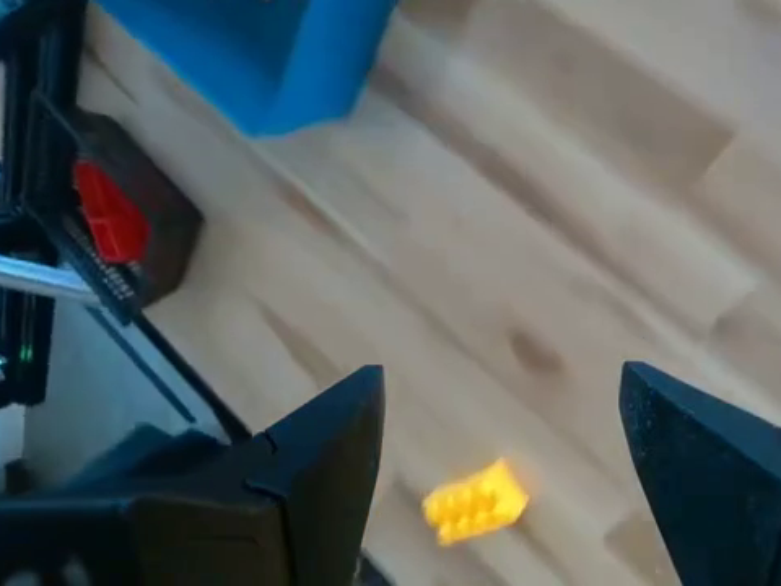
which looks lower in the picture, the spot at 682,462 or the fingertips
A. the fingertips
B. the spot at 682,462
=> B
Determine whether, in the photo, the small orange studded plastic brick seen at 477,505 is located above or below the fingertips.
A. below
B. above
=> A
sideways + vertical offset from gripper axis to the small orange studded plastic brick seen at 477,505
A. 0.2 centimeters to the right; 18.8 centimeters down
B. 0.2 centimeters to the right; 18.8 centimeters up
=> A
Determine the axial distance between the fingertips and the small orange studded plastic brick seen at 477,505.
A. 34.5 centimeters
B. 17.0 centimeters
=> B
